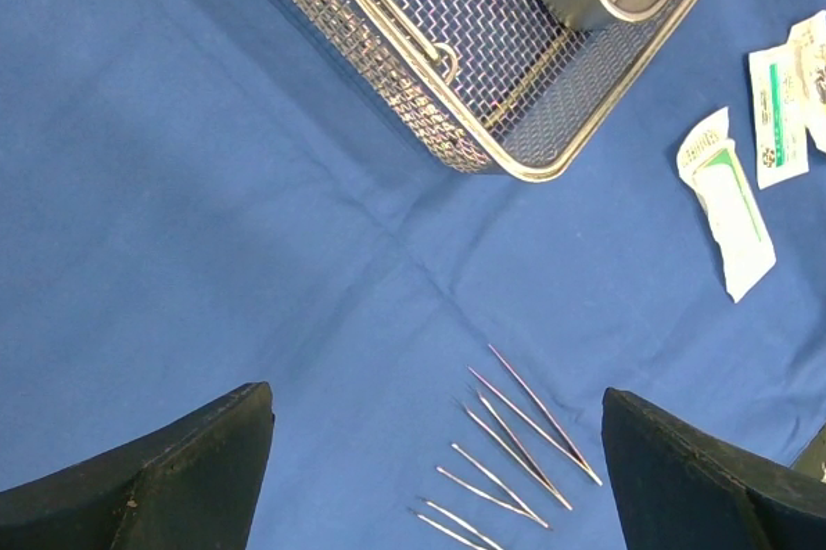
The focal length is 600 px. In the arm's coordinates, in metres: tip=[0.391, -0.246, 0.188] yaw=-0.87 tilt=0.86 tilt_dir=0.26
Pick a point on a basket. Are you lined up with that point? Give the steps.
Basket: pixel (503, 83)
Spot straight below the gripper: (293, 326)
Offset right in the image: about 0.116 m
Offset up in the image: about 0.128 m
Image right, in the arm's axes = (cos(yaw), sin(yaw)) = (cos(-0.87), sin(-0.87)) = (0.645, -0.764)
Image up, in the arm's axes = (-sin(yaw), cos(yaw)) = (0.764, 0.645)
Move = offset right * image right + offset up * image up = 0.116 * (0.645, -0.764) + 0.128 * (0.764, 0.645) = (0.173, -0.006) m
Target = tip + move = (0.391, -0.246) + (0.173, -0.006) = (0.564, -0.252) m
Length of the move = sqrt(0.173^2 + (-0.006)^2) = 0.173 m
Lined up (within 0.02 m)? 0.173 >= 0.02, so no
